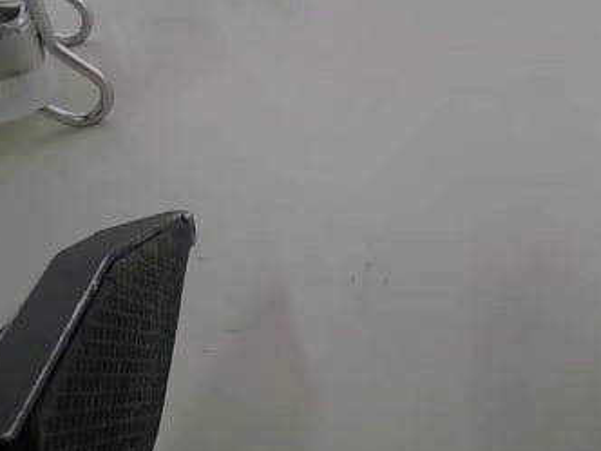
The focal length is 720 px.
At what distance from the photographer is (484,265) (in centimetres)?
12.7

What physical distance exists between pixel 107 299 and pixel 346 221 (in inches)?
2.89

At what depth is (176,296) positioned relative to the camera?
0.318 ft

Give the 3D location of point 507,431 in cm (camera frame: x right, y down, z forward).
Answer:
(2.9, 2.9, 10.1)

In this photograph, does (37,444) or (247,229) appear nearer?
(37,444)

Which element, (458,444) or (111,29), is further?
(111,29)

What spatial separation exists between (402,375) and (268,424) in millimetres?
22

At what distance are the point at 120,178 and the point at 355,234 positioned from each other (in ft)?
0.191

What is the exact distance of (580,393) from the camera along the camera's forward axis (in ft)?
0.335

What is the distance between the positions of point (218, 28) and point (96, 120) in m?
0.055

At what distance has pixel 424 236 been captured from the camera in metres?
0.135

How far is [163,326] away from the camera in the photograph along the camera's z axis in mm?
91

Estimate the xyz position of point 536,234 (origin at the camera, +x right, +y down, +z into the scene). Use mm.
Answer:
(43, 2, 130)

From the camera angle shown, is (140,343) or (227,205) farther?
(227,205)

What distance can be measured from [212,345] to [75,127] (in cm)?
8.7

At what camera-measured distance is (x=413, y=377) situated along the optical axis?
0.366 ft

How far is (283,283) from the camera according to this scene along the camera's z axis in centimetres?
13.0

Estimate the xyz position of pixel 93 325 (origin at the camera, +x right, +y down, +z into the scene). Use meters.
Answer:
(-0.020, 0.010, 0.070)

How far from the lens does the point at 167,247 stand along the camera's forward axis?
0.095 meters

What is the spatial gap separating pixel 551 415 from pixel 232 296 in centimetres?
5.7

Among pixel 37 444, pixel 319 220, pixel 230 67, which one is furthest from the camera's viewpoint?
pixel 230 67

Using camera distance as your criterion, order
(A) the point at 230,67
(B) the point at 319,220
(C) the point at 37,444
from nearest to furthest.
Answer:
(C) the point at 37,444, (B) the point at 319,220, (A) the point at 230,67

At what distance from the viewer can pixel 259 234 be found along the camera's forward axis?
0.461 ft
